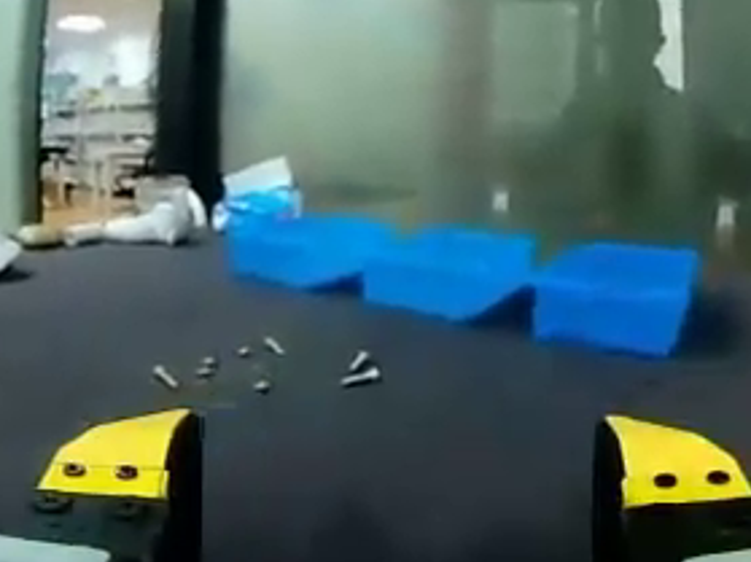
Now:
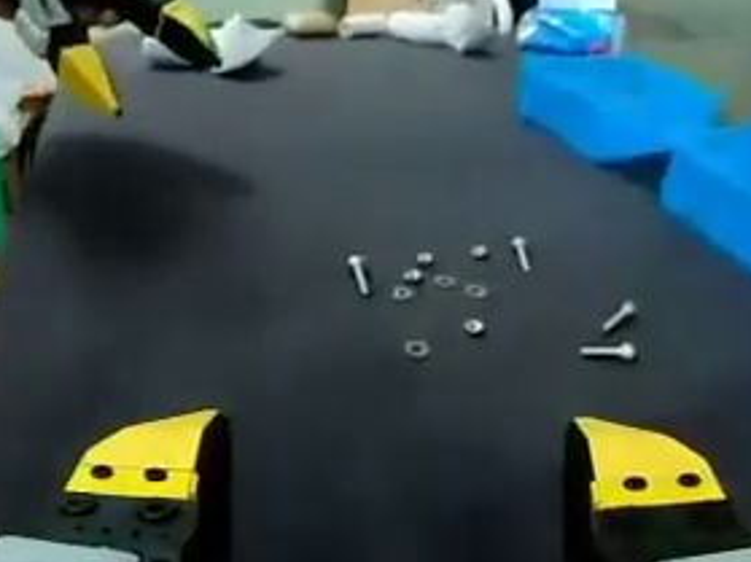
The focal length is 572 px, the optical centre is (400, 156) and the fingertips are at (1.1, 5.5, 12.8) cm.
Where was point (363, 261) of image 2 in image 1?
[165, 369]
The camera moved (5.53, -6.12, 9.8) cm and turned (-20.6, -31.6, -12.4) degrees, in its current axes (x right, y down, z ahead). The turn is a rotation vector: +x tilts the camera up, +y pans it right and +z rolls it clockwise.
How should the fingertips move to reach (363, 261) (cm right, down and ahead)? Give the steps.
Match in image 1: (165, 369)
Lens distortion: too large to triangulate
Depth ≈ 28.9 cm
Right of the camera = (x - centre x) · depth / focal length = (363 - 400) · 28.9 / 572 = -1.9 cm
Down from the camera = (y - centre y) · depth / focal length = (261 - 156) · 28.9 / 572 = 5.3 cm
Offset = (right, down, depth) - fingertips = (-1.9, 5.3, 28.9) - (1.1, 5.5, 12.8) = (-3.0, -0.2, 16.1) cm
Between the fingers? no
